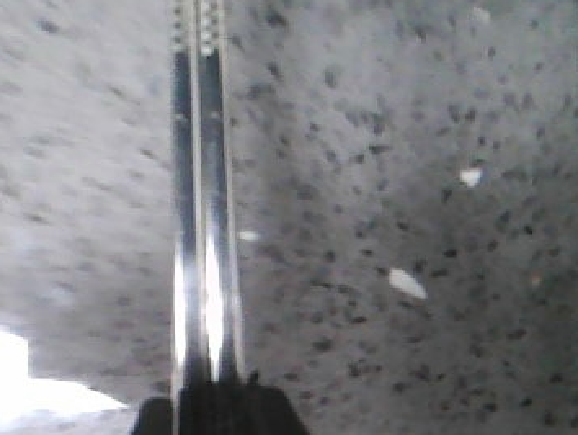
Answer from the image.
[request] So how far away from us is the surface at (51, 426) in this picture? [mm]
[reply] 151 millimeters.
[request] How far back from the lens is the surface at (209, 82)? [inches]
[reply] 5.7 inches.
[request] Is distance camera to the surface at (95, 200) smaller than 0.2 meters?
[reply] Yep.
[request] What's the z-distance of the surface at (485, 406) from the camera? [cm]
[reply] 15.3 centimeters.
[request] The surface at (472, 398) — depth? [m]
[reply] 0.153 meters.
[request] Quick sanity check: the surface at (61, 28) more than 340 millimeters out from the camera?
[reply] Nope.
